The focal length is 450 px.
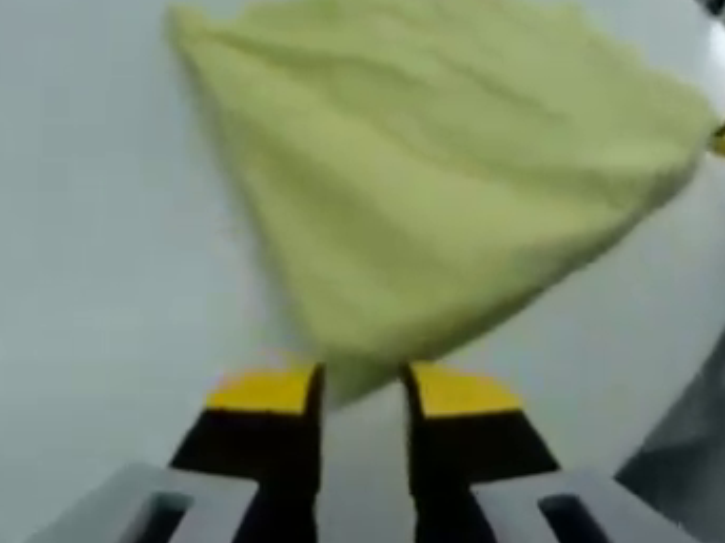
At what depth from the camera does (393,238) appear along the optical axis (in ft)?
0.589

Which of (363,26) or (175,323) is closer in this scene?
(175,323)

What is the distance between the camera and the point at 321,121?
19.5cm

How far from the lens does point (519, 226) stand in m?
0.200

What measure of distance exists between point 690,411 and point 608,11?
406 millimetres

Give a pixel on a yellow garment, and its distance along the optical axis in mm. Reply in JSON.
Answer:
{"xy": [437, 161], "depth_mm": 205}

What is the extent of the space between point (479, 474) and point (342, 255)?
0.363ft

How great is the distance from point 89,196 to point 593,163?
26.1 centimetres

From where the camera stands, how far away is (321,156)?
0.614 feet

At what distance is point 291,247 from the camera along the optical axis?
6.48 inches

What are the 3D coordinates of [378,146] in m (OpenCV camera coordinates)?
(0.007, -0.057, 0.200)

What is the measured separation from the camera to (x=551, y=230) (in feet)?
0.668

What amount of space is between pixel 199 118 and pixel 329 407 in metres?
0.134

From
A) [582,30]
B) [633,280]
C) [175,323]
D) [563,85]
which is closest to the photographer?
[175,323]

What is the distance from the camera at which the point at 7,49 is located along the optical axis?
0.170 metres

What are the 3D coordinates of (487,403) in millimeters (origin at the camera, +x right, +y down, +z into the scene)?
(27, 29, 92)

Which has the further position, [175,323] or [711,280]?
[711,280]

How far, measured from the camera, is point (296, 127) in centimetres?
18.9
